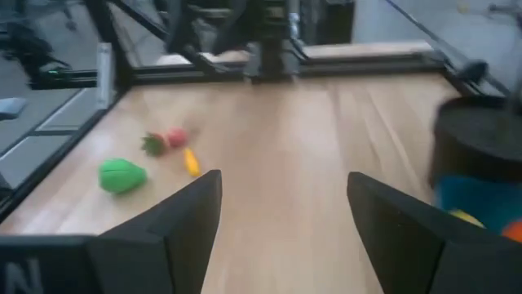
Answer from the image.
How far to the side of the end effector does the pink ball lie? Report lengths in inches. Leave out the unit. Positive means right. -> -6.0
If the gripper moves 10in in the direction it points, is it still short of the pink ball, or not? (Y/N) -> Y
